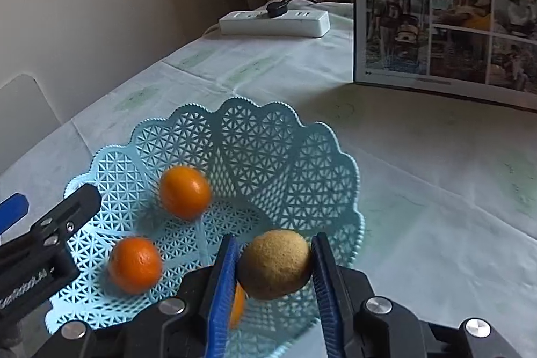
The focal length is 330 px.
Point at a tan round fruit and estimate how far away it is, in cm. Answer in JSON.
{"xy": [273, 269], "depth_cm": 10.4}
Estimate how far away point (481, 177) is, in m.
0.224
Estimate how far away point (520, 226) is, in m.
0.185
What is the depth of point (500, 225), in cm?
19.1
